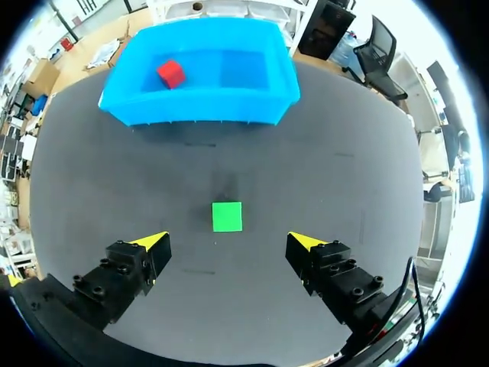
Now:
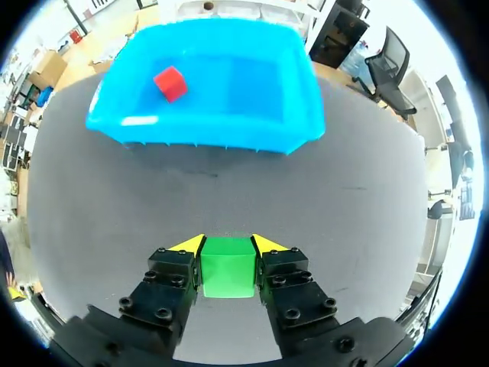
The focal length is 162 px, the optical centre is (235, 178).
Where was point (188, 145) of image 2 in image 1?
[188, 122]
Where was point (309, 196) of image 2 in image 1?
[300, 162]
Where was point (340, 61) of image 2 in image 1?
[329, 52]
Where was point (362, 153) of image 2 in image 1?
[348, 125]
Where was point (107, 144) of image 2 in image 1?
[113, 129]
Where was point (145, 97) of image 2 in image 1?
[148, 85]
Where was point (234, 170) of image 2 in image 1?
[230, 140]
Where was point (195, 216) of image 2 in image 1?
[196, 183]
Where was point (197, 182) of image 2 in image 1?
[197, 153]
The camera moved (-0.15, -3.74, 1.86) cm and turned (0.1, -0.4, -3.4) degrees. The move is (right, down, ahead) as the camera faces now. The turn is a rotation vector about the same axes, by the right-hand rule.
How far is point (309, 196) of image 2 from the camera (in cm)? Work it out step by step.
In image 1: (300, 162)
Lens distortion: too large to triangulate
Depth by eye ≈ 17.7 cm
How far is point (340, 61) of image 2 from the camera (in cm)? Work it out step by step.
In image 1: (329, 52)
Lens distortion: too large to triangulate
Depth by eye ≈ 96.6 cm
